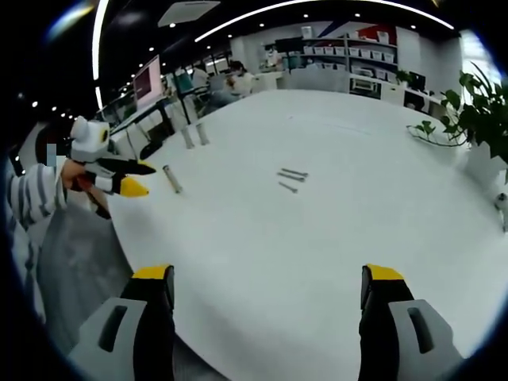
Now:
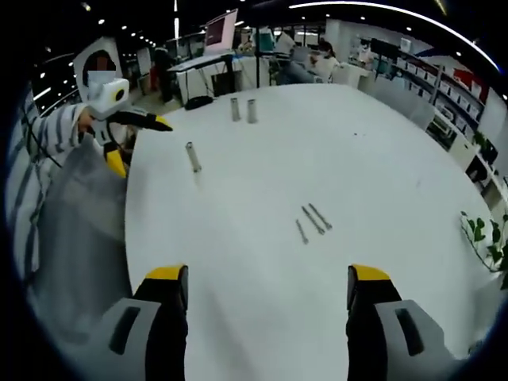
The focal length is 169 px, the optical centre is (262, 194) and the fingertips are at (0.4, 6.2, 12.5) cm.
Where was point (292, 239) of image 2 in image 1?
[282, 194]
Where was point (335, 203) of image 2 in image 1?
[301, 161]
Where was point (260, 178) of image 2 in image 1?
[234, 172]
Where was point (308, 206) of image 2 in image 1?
[282, 170]
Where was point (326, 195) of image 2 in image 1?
[292, 159]
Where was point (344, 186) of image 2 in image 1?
[301, 149]
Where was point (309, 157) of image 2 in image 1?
[264, 144]
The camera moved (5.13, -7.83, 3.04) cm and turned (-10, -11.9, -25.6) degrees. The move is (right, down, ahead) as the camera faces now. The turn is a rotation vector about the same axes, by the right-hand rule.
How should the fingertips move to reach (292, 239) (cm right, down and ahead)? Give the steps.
In image 1: (282, 194)
Lens distortion: small
Without the rotation = (282, 194) rotated by (10, 11.9, 25.6) degrees = (323, 182)
Disparity in y = 182 - 239 = -57 px
Pixels from centre = 182 - 194 = -12 px
Depth = (focal length * move down - pixels from centre * move ahead) / disparity = (169 * (-7.83) - (-12) * 3.04) / (-57) = (-1323.27 - (-36.48)) / (-57) = -1286.79 / (-57) = 22.6 cm
Right of the camera ~ 4.2 cm
Down from the camera ~ 6.3 cm
Offset = (right, down, depth) - fingertips = (4.2, 6.3, 22.6) - (0.4, 6.2, 12.5) = (3.8, 0.1, 10.1) cm
Between the fingers? no
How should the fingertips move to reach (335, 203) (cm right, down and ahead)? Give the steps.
In image 1: (301, 161)
Lens distortion: small
Without the rotation = (301, 161) rotated by (10, 11.9, 25.6) degrees = (361, 157)
Disparity in y = 157 - 203 = -46 px
Pixels from centre = 157 - 194 = -37 px
Depth = (focal length * move down - pixels from centre * move ahead) / disparity = (169 * (-7.83) - (-37) * 3.04) / (-46) = (-1323.27 - (-112.48)) / (-46) = -1210.79 / (-46) = 26.3 cm
Right of the camera ~ 12.2 cm
Down from the camera ~ 1.6 cm
Offset = (right, down, depth) - fingertips = (12.2, 1.6, 26.3) - (0.4, 6.2, 12.5) = (11.8, -4.6, 13.8) cm
Between the fingers? no
